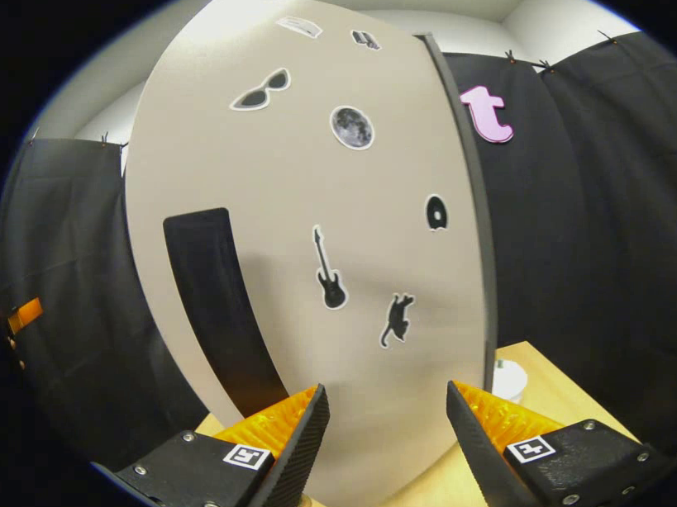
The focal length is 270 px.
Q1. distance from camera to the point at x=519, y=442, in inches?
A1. The point at x=519, y=442 sits about 2.0 in away.

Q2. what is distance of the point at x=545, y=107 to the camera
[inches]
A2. Maybe 10.2 in.

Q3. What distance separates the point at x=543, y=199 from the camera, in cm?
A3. Approximately 28.7 cm.

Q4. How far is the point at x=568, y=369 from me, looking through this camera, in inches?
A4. I'd say 11.8 in.

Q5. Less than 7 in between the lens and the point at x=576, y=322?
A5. no

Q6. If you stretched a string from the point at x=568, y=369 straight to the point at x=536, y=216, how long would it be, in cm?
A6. I'd say 34.0 cm.

